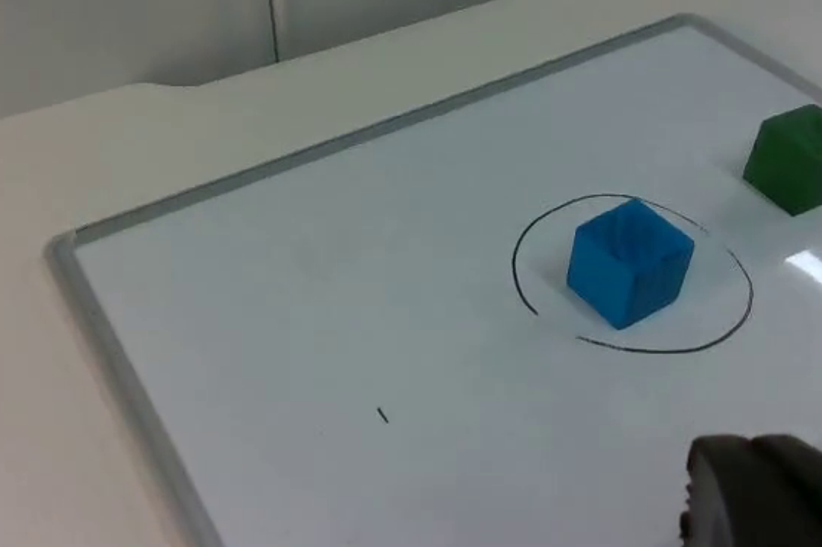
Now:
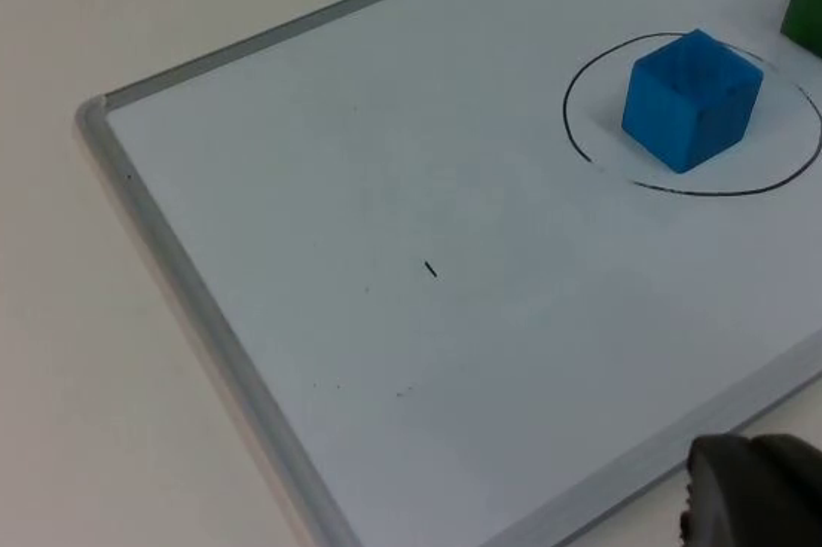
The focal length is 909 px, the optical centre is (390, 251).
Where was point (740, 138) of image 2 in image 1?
[675, 299]
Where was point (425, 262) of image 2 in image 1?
[377, 408]
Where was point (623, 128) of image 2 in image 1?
[568, 284]
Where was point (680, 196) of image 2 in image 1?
[618, 352]
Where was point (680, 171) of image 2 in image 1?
[619, 328]
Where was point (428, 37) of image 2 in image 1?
[388, 187]
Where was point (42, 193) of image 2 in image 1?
[6, 327]
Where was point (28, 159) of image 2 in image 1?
out of view
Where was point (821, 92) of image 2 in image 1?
[754, 256]
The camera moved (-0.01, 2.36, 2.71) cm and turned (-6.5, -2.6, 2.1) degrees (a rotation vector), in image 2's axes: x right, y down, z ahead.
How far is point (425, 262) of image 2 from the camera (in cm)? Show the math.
In image 1: (377, 408)
Lens distortion: small
Without the rotation = (377, 408) rotated by (6.5, 2.6, -2.1) degrees = (422, 303)
Shift in y = 303 - 262 = 41 px
Pixels from centre = 303 - 251 = 52 px
Depth = (focal length · move down - pixels from centre · move ahead) / shift = (909 · 2.36 - 52 · 2.71) / 41 = (2145.24 - 140.92) / 41 = 2004.32 / 41 = 48.9 cm
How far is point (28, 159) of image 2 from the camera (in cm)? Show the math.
In image 1: out of view, so can't triangulate
Depth ≈ 56.4 cm
